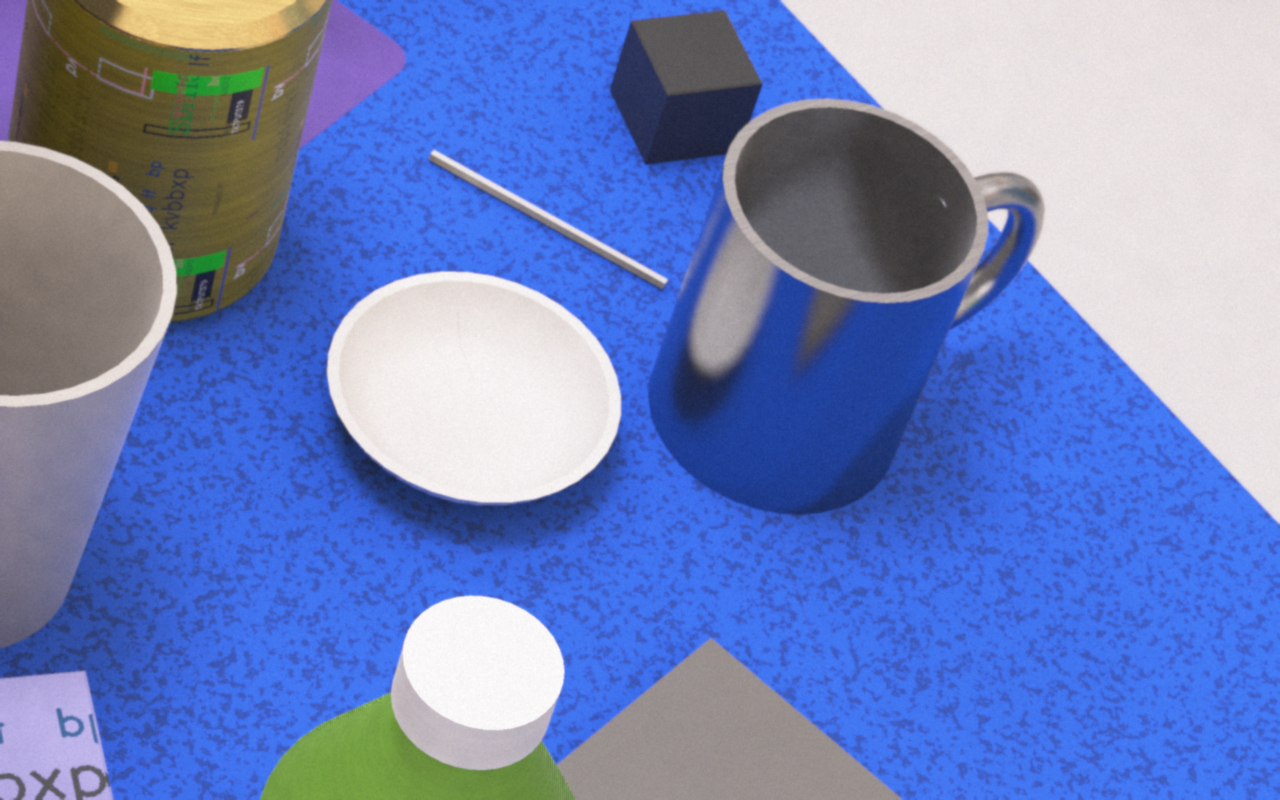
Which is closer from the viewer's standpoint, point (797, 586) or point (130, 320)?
point (130, 320)

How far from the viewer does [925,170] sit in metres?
0.991

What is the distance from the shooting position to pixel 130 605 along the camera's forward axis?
3.094 feet

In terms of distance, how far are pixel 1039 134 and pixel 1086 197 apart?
0.051 metres

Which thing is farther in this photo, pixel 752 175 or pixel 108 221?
pixel 752 175

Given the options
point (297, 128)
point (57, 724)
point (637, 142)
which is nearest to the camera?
point (57, 724)

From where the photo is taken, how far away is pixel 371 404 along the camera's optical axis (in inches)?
39.13

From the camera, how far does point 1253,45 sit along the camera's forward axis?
2.301 metres

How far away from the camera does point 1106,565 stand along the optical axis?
1021 millimetres

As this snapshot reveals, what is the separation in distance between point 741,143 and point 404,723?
0.987ft

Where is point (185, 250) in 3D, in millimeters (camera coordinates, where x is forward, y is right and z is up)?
(977, -116, 38)

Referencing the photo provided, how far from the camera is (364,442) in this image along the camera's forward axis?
0.969m

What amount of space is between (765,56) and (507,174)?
0.098 meters

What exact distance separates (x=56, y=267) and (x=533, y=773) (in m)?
0.239

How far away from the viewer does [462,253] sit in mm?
1042

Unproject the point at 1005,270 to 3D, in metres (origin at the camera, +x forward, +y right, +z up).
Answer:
(1.029, 0.098, 0.035)

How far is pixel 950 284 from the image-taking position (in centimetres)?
95.4
